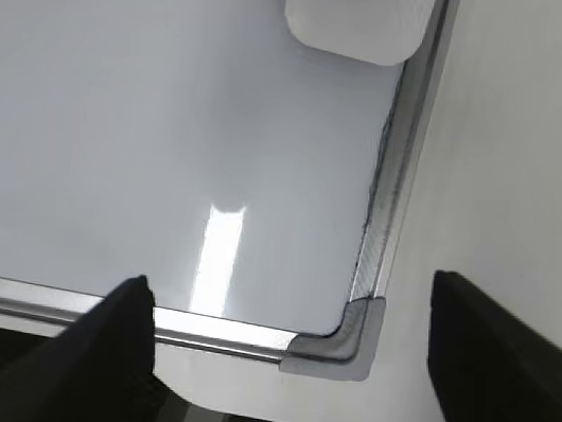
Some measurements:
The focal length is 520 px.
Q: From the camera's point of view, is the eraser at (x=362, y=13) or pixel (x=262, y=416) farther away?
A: pixel (x=262, y=416)
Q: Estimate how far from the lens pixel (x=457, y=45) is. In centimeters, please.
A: 25.8 cm
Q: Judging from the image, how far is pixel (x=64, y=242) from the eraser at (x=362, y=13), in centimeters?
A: 18.2 cm
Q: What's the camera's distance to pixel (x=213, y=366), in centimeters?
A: 27.9 cm
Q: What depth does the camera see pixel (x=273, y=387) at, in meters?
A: 0.283 m
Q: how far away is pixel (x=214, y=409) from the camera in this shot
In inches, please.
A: 11.2 in
